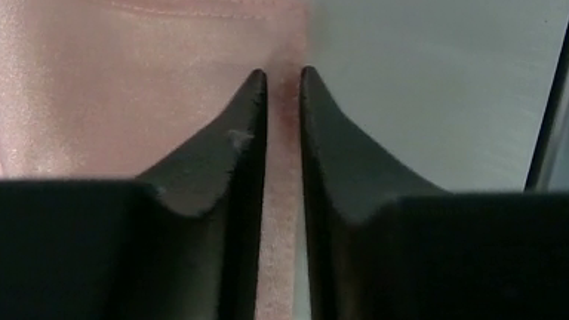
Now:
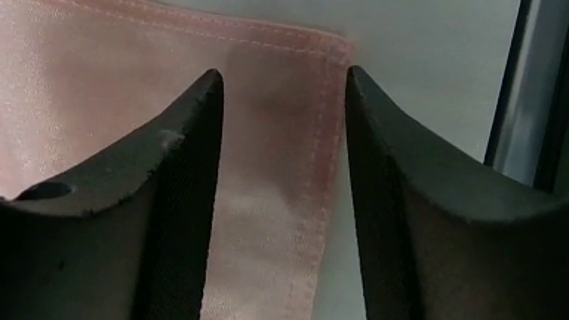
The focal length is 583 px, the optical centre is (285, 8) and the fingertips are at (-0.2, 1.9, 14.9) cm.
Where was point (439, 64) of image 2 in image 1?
[494, 24]
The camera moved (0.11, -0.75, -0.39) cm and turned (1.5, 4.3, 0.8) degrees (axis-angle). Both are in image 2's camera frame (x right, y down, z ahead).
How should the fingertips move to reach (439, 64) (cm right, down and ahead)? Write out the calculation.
Same point in image 1: (494, 24)
Lens distortion: small
Corrected for the turn = (494, 24) rotated by (-1.5, -4.3, -0.8) degrees = (446, 36)
Disparity in y = 36 - 64 = -28 px
Pixels from centre = 36 - 8 = 28 px
Depth = (focal length · move down - pixels from centre · move ahead) / disparity = (583 · (-0.75) - 28 · (-0.39)) / (-28) = (-437.25 - (-10.92)) / (-28) = -426.33 / (-28) = 15.2 cm
Right of the camera = (x - centre x) · depth / focal length = (439 - 285) · 15.2 / 583 = 4.0 cm
Down from the camera = (y - centre y) · depth / focal length = (64 - 8) · 15.2 / 583 = 1.5 cm
From the fingertips = (right, down, depth) - fingertips = (4.0, 1.5, 15.2) - (-0.2, 1.9, 14.9) = (4.2, -0.4, 0.3) cm
Between the fingers? maybe
